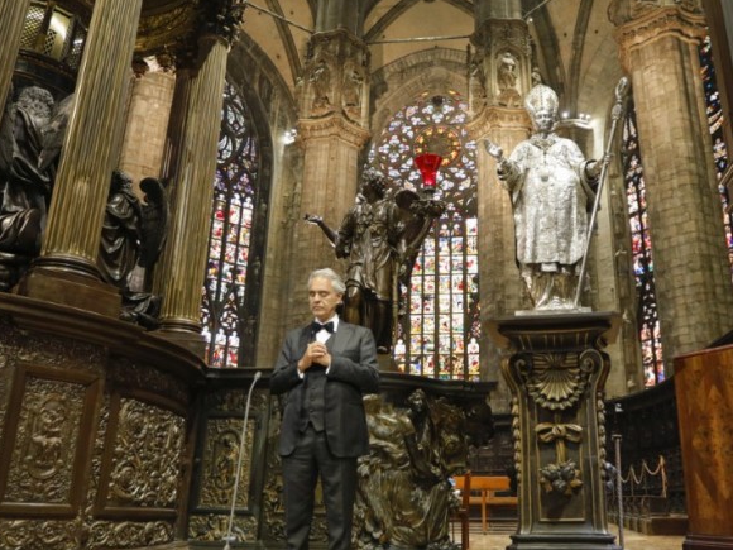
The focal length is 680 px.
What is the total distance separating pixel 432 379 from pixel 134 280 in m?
2.33

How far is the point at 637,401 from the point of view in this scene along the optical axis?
1127 cm

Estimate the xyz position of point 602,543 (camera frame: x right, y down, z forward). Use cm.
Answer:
(124, 141, 348)

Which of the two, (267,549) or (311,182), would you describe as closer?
(267,549)

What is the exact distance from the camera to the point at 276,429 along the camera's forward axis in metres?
4.18

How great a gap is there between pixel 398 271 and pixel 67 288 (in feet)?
8.91

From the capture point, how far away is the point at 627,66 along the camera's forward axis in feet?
38.1

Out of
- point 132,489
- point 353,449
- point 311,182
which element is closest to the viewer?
point 353,449

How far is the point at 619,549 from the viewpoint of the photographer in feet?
11.3

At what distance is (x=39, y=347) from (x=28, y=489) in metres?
0.62

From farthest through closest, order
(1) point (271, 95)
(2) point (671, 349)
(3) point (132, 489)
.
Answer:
(1) point (271, 95)
(2) point (671, 349)
(3) point (132, 489)

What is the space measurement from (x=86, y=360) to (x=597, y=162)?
3.04 meters

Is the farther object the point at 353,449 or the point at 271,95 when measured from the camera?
the point at 271,95

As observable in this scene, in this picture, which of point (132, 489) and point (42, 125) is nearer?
point (132, 489)

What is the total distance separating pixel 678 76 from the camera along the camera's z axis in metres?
10.7

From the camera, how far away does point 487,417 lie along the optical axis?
4507 millimetres

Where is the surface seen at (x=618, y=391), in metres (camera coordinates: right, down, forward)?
(5.54, 2.57, 14.42)

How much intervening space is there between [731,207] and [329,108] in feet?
32.7

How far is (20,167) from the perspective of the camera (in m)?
4.50

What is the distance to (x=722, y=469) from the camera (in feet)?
11.0

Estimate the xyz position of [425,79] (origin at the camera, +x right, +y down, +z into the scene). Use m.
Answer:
(1.80, -5.90, 20.25)

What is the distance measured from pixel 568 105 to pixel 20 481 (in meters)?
16.9

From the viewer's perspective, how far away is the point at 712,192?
10.0m
